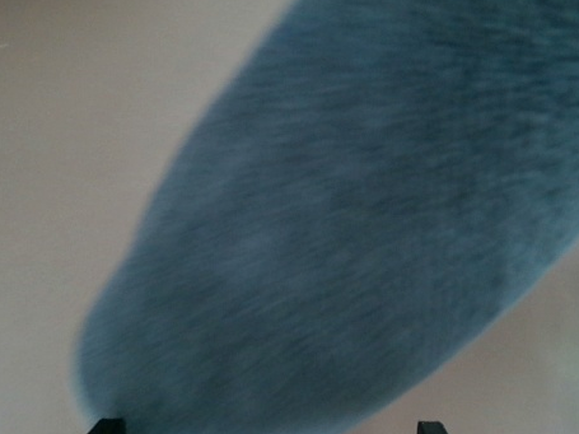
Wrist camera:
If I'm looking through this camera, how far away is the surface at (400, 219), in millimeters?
115

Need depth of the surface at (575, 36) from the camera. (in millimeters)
92

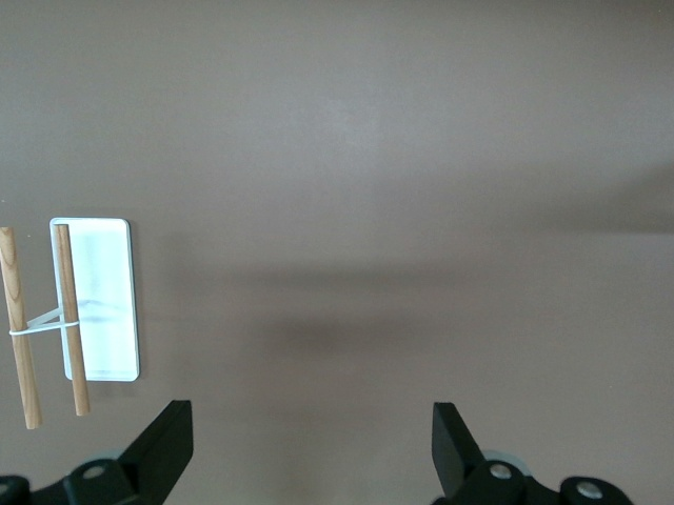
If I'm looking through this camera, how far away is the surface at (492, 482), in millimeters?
100

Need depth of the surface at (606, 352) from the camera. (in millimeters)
593

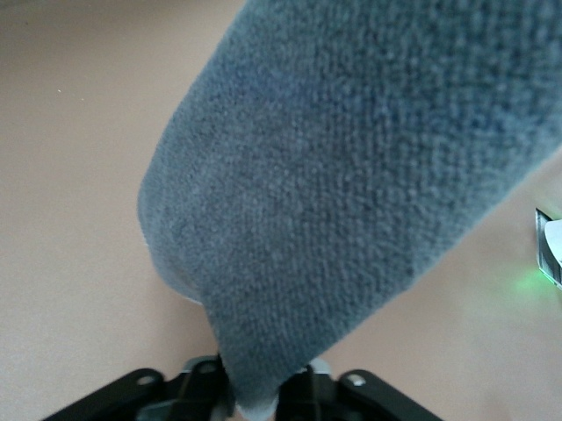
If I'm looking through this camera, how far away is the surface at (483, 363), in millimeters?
481

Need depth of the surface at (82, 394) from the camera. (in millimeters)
265

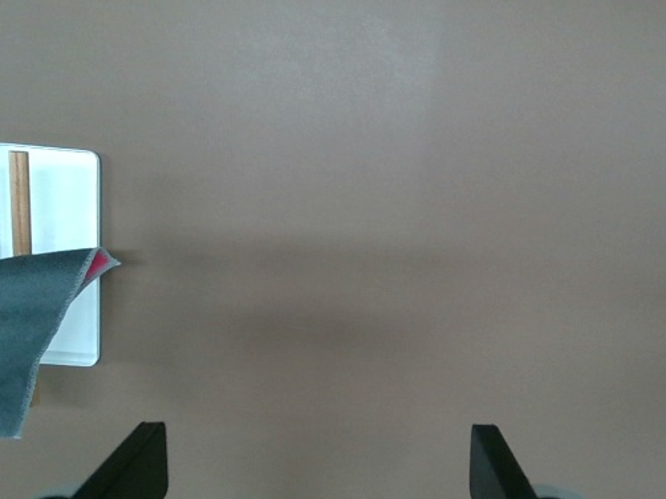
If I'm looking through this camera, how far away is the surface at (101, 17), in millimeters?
514

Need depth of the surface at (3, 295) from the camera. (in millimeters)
443

